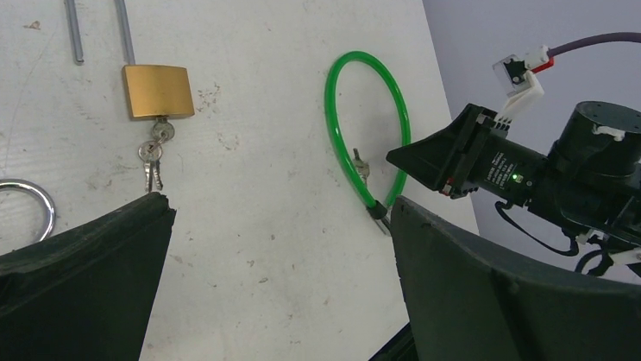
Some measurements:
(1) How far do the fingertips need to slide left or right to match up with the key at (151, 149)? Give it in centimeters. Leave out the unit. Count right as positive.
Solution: -11.8
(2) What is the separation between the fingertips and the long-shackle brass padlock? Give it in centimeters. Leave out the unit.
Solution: 22.2
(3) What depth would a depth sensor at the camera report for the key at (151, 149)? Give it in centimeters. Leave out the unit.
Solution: 32.5
